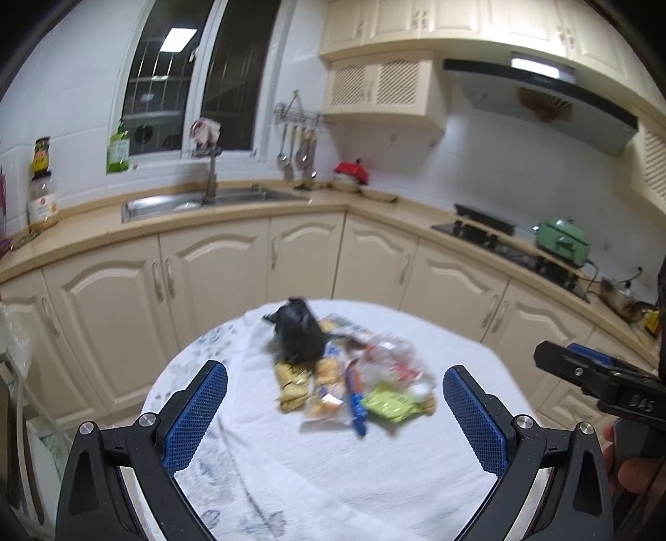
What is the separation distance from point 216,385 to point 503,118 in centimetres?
181.9

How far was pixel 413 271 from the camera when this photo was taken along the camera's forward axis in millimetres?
1221

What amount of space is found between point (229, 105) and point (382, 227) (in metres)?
1.197

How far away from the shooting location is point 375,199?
166.2 cm

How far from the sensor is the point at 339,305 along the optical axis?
0.516 meters

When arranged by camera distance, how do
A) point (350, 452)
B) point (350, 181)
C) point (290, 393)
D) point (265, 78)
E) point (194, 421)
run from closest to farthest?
1. point (194, 421)
2. point (350, 452)
3. point (290, 393)
4. point (265, 78)
5. point (350, 181)

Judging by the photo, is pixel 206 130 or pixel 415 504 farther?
pixel 206 130

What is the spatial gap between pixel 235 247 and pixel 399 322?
2.496 ft

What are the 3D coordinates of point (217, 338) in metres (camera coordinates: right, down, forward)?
(-0.180, 0.075, 0.382)

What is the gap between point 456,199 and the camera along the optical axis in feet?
4.959

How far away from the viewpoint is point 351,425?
0.281 meters

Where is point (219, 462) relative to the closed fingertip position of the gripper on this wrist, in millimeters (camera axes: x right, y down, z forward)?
(-118, 142, 82)

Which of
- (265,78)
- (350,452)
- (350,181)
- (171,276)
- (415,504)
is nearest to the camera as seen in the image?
(415,504)

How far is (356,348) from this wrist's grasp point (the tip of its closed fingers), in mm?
286

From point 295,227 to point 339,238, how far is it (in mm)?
316

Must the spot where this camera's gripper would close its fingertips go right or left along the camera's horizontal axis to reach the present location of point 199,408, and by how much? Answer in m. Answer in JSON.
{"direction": "left", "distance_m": 0.050}

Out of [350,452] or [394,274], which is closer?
[350,452]

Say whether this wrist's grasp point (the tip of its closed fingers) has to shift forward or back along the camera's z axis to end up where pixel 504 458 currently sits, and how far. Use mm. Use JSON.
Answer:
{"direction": "back", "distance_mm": 74}

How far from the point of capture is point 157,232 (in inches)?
29.46

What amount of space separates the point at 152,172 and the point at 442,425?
61.06 inches

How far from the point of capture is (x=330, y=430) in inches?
10.76

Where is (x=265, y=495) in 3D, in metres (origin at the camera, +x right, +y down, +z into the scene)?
(-0.065, 0.195, 0.192)

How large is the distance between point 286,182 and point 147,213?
105.6 centimetres

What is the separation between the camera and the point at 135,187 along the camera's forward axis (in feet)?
3.351

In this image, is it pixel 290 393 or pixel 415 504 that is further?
pixel 290 393

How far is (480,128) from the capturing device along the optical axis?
1236 millimetres

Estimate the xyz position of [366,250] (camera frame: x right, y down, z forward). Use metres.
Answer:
(0.170, -0.206, 1.384)
